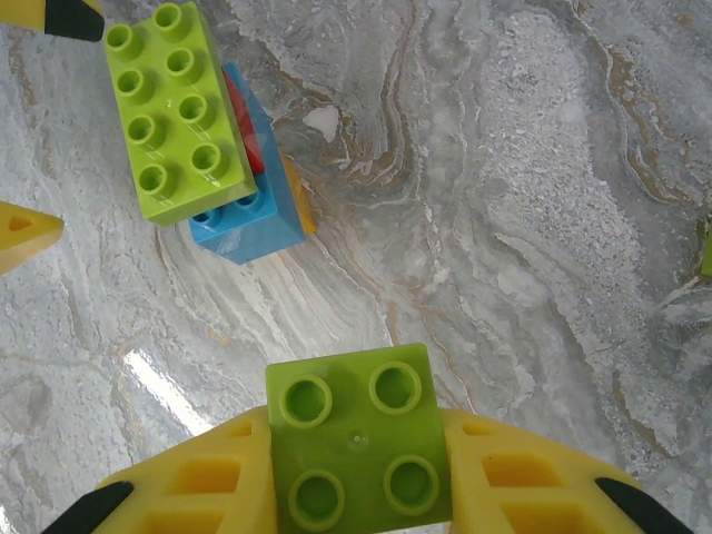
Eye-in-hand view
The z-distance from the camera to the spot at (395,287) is 0.213 m.
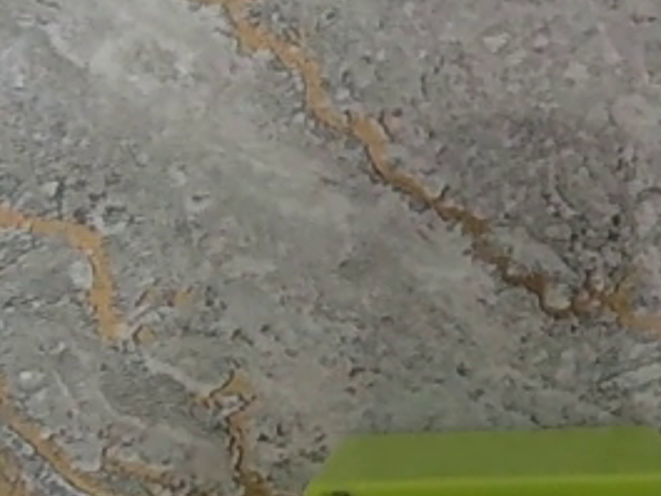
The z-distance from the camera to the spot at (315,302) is 0.099 m.
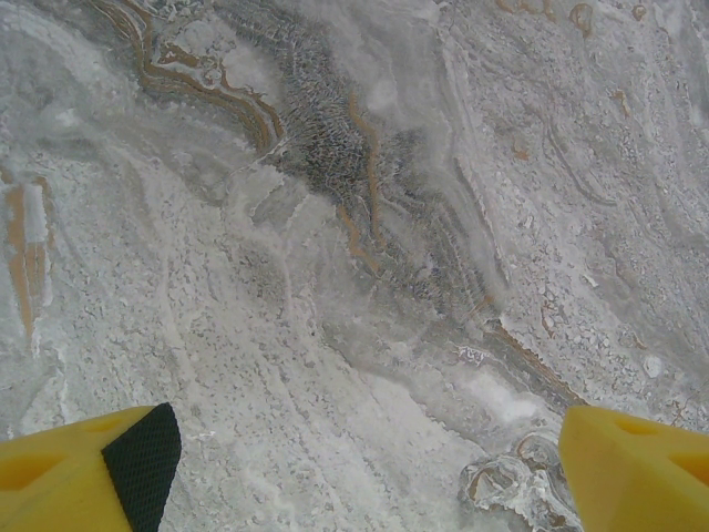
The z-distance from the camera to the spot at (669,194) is 0.212 m.
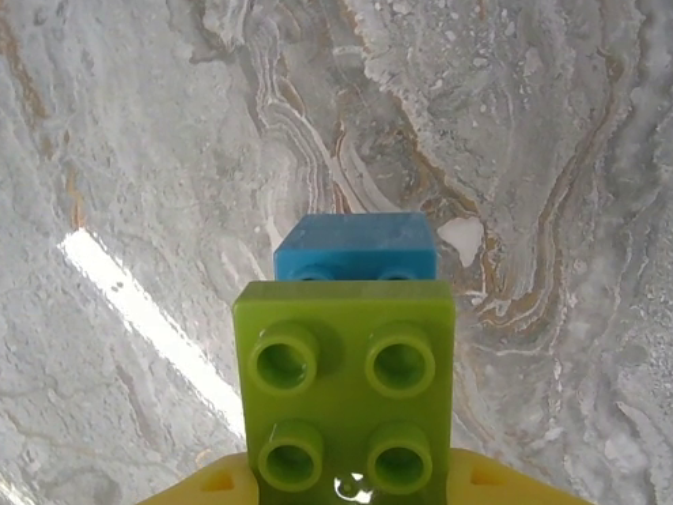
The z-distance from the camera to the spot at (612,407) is 0.243 m.
